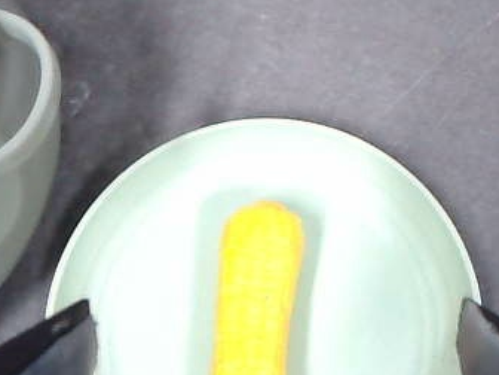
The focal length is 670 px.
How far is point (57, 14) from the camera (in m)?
0.404
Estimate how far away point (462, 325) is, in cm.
13.0
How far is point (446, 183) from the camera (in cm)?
35.9
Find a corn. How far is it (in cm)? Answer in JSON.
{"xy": [260, 249], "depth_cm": 30.6}
